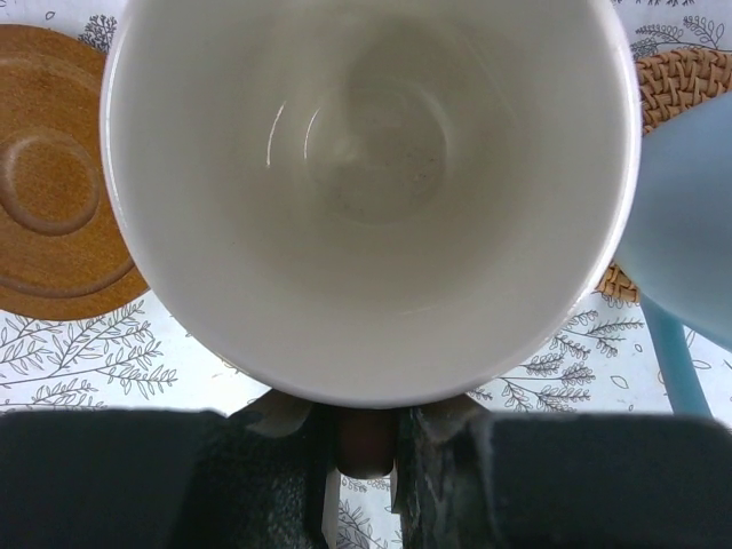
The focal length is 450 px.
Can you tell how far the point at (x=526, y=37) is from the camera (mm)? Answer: 80 mm
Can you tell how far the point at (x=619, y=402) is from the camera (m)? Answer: 0.205 m
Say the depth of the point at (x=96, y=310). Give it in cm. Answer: 18.0 cm
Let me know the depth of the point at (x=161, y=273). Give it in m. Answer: 0.071 m
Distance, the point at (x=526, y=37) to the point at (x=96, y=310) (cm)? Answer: 18.0 cm
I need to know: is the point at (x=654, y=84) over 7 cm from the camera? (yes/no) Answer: yes
